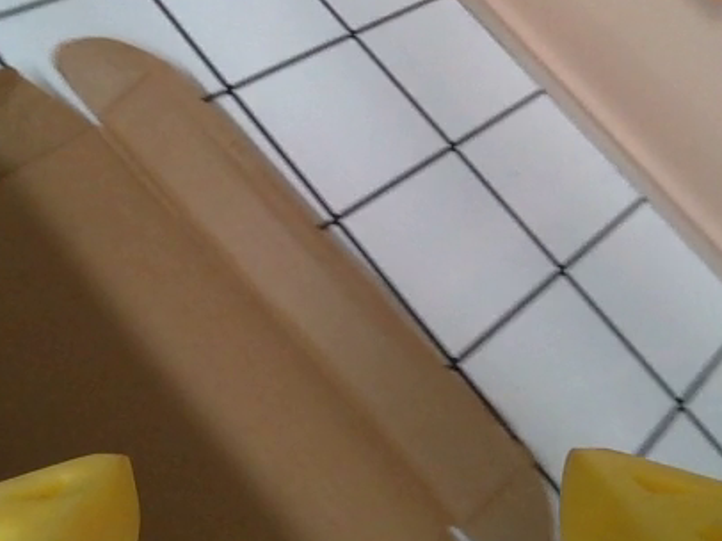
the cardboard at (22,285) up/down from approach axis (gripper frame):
Down 0.09 m.
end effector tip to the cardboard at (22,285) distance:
0.27 m.
